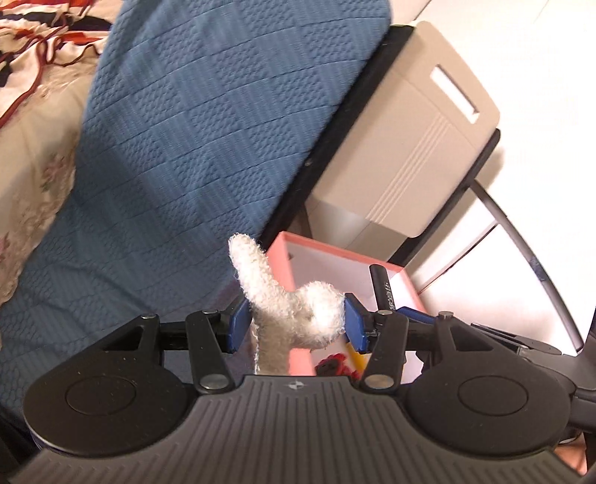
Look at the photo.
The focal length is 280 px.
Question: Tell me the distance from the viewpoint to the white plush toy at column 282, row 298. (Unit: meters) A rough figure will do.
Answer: The distance between the lens and the white plush toy at column 282, row 298 is 0.14 meters.

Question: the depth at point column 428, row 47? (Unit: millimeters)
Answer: The estimated depth of point column 428, row 47 from the camera is 307 millimeters.

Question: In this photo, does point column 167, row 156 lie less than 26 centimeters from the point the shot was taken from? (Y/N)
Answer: N

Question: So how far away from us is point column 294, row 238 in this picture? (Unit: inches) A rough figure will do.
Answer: In this image, the depth of point column 294, row 238 is roughly 18 inches.

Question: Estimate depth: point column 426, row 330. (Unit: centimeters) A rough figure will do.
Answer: Measured from the camera, point column 426, row 330 is 9 centimeters away.

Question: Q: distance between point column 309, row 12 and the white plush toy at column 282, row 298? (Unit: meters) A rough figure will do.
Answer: Point column 309, row 12 and the white plush toy at column 282, row 298 sit about 0.35 meters from each other.

